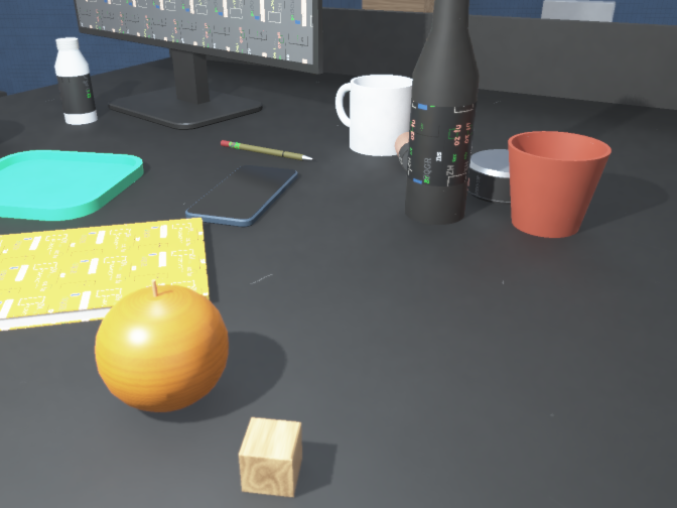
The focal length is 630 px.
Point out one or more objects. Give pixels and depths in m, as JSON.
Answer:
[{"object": "phone", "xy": [243, 196], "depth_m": 0.655}, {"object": "book", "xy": [53, 276], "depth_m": 0.494}, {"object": "tray", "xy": [42, 184], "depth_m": 0.697}, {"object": "block", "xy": [271, 457], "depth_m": 0.306}]

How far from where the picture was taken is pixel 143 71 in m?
1.286

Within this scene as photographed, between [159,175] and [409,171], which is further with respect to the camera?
[159,175]

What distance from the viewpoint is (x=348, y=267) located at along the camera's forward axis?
0.534 metres

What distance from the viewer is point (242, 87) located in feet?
3.771

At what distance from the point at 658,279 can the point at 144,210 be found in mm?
482

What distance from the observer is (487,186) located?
2.147ft

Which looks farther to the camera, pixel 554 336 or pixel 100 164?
pixel 100 164

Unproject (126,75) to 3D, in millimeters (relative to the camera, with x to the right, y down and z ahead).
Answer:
(-429, -362, 1251)

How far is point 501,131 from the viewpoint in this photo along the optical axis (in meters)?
0.894

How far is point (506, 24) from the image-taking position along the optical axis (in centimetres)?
106.6

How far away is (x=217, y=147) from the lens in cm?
82.8

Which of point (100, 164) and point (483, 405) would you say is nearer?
point (483, 405)

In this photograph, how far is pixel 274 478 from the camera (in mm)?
312

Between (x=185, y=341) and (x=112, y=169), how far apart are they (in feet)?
1.537

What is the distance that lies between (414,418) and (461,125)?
30.0 cm

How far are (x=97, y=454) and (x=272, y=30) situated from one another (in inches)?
24.69

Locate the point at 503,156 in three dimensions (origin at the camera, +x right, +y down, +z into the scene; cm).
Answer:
(17.9, -10.6, 68.7)
